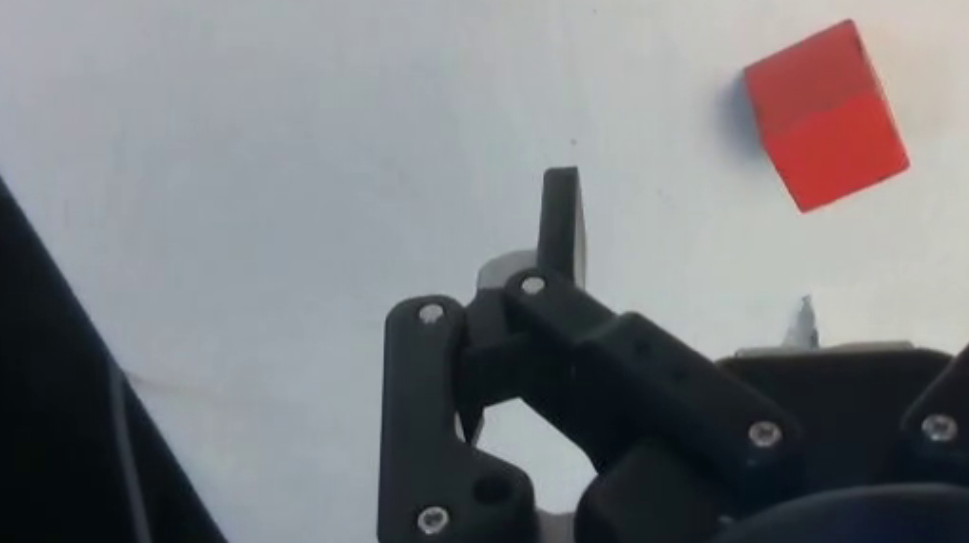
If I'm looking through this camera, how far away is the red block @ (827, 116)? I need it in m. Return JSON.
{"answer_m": 0.46}

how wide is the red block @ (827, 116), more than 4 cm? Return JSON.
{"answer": true}

